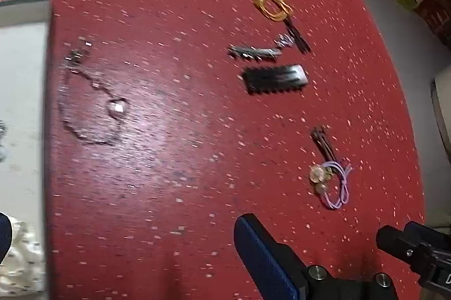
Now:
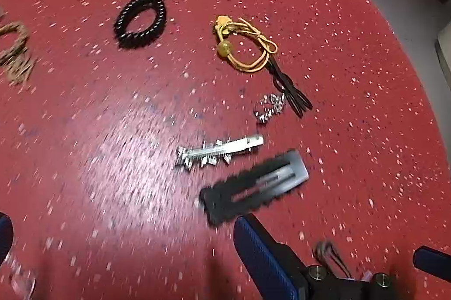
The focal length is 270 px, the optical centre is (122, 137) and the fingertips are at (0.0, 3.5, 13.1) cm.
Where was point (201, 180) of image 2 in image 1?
[243, 64]
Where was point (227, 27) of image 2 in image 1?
out of view
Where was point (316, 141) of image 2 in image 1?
[311, 70]
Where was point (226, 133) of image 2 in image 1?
[257, 45]
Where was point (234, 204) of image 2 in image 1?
[263, 83]
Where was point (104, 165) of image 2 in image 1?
[184, 42]
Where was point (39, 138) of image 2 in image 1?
[138, 20]
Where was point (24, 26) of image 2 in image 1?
out of view
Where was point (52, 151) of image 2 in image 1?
[148, 29]
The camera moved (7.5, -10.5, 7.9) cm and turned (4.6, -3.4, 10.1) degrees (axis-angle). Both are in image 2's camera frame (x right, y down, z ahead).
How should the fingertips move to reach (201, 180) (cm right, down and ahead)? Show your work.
Same point in image 1: (243, 64)
Lens distortion: too large to triangulate
Depth by eye ≈ 17.4 cm
Right of the camera ≈ 5.3 cm
Down from the camera ≈ 2.9 cm
Offset = (right, down, depth) - fingertips = (5.3, 2.9, 17.4) - (0.0, 3.5, 13.1) = (5.3, -0.6, 4.3) cm
Between the fingers? no
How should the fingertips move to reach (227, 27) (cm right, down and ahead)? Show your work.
Same point in image 1: out of view, so can't triangulate
Depth by eye ≈ 21.3 cm
Right of the camera ≈ 9.3 cm
Down from the camera ≈ -9.8 cm
Offset = (right, down, depth) - fingertips = (9.3, -9.8, 21.3) - (0.0, 3.5, 13.1) = (9.3, -13.3, 8.2) cm
Between the fingers? no
